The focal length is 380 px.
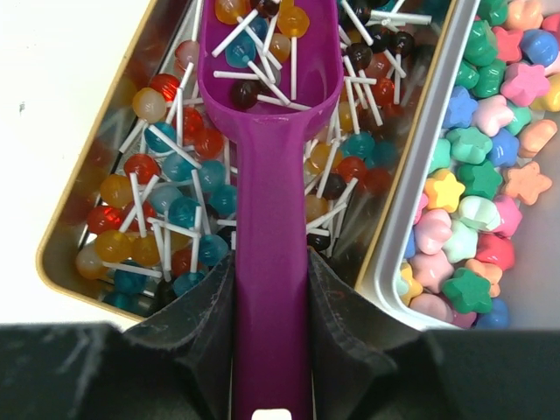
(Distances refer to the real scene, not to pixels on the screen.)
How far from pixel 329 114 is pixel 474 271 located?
11.6cm

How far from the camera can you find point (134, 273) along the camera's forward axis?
0.525 ft

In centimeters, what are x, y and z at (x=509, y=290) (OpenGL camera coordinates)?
(12.4, -4.4, -20.2)

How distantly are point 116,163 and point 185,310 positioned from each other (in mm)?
100

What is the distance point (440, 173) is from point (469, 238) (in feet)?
0.123

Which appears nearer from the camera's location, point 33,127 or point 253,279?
point 253,279

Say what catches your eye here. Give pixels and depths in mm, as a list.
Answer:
- candies (166, 211): 161 mm
- gold tin (45, 253): 124 mm
- purple scoop (269, 192): 126 mm

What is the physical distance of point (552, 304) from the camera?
177mm

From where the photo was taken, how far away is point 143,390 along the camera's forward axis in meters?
0.048

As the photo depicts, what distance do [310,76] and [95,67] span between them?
103mm

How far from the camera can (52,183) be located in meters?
0.173

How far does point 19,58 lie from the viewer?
0.174 m

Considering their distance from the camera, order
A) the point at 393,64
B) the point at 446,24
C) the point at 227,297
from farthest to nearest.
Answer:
the point at 393,64, the point at 446,24, the point at 227,297

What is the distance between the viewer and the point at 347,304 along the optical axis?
9.2 centimetres

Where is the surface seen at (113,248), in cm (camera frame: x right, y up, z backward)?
(-7.0, -1.6, -15.7)

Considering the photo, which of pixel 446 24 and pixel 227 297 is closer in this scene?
pixel 227 297

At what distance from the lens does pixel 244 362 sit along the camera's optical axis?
4.15 inches

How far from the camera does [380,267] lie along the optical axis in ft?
0.478
